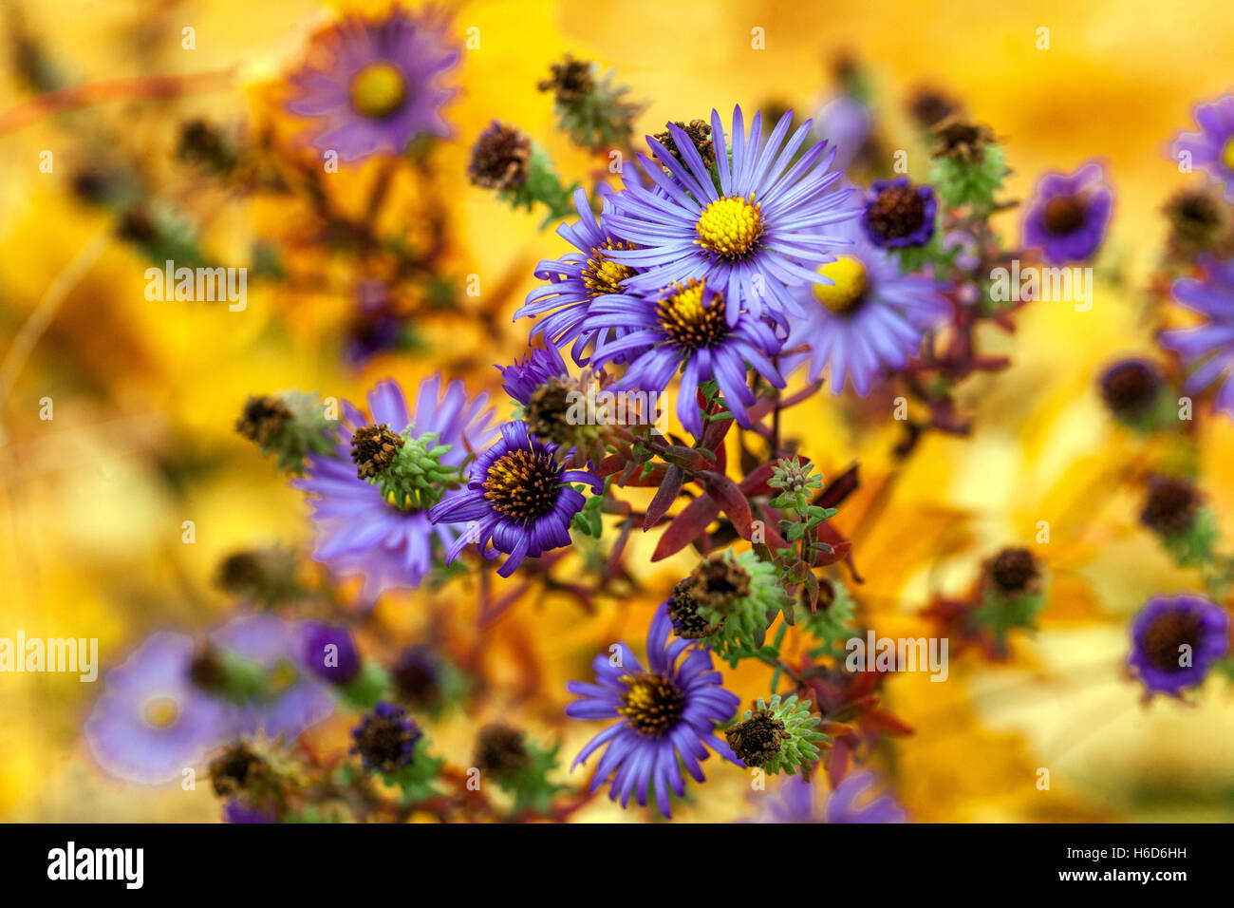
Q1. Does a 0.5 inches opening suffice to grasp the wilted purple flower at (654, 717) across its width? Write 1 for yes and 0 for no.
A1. 0

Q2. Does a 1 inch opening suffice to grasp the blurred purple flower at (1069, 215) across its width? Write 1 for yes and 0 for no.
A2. 1

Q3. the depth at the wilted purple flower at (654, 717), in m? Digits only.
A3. 0.162

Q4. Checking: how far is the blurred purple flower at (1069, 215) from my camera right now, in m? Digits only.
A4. 0.216

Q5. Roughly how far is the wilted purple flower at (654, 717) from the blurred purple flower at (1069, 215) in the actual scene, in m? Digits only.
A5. 0.118

